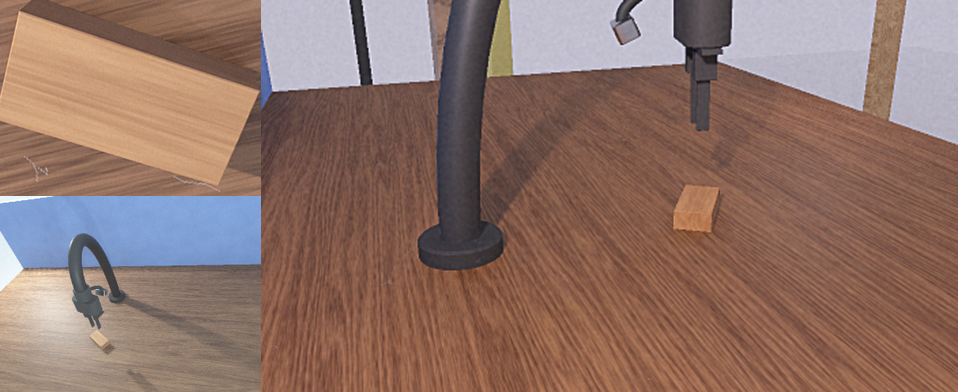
The block at <124, 91> sits 201 mm from the camera.
Between the block at <124, 91> and the spot at <27, 135>, the distance is 58 mm.
The scene depth at the spot at <231, 193> is 241 mm.
